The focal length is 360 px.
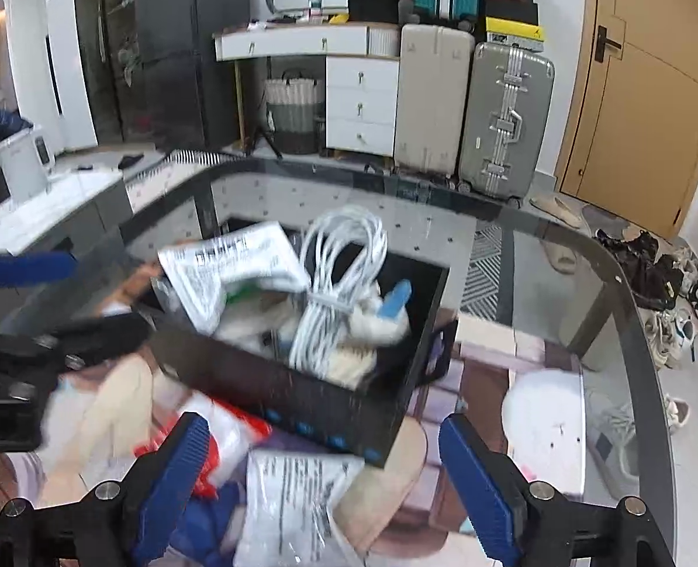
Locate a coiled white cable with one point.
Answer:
(337, 266)

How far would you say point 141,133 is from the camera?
211.6 centimetres

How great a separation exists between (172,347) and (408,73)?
61.30 inches

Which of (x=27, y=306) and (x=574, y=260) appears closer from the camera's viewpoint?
(x=27, y=306)

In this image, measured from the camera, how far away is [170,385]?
0.768 ft

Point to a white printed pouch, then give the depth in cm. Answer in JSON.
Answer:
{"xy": [226, 266], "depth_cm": 20.9}

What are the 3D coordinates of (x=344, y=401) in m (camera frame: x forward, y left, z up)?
(0.165, 0.002, -0.056)

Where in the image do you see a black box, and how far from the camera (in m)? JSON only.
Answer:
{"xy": [308, 389], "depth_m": 0.170}

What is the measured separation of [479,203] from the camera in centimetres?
53.5

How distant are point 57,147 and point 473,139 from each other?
3382 mm

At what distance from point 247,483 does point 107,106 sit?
298.1cm

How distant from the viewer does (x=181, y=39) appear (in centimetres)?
151.2

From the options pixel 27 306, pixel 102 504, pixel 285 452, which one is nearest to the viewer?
pixel 102 504

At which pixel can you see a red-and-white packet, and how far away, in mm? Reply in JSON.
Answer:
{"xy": [226, 436], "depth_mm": 187}

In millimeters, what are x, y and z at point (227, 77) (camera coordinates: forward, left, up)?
(1758, 671, 1223)

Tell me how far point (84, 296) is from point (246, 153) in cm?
183.2

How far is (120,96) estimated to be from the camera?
6.431 ft

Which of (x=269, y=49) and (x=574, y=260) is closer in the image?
(x=574, y=260)

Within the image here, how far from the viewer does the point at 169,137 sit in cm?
199.2

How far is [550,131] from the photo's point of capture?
1.650 m

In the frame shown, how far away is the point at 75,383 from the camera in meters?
0.223
